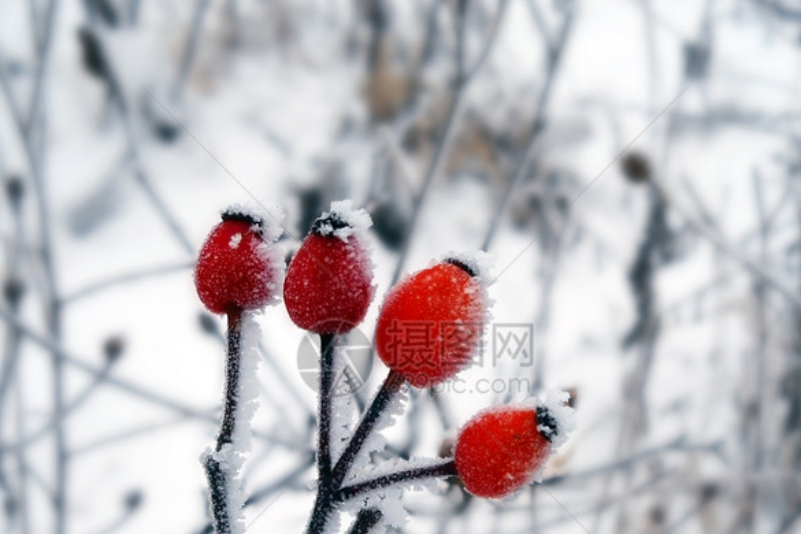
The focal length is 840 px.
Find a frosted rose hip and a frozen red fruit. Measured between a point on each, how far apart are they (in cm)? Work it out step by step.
Frosted rose hip: pixel (433, 322), depth ≈ 10.9 cm
Frozen red fruit: pixel (332, 274), depth ≈ 11.3 cm
Difference across the image ≈ 1.5 cm
Depth difference = 11.3 − 10.9 = 0.4 cm
Total distance = √(difference across the image² + depth difference²) = √(1.5² + 0.4²) = 1.6 cm
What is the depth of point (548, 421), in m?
0.111
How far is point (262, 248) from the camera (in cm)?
12.0
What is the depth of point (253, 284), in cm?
11.9
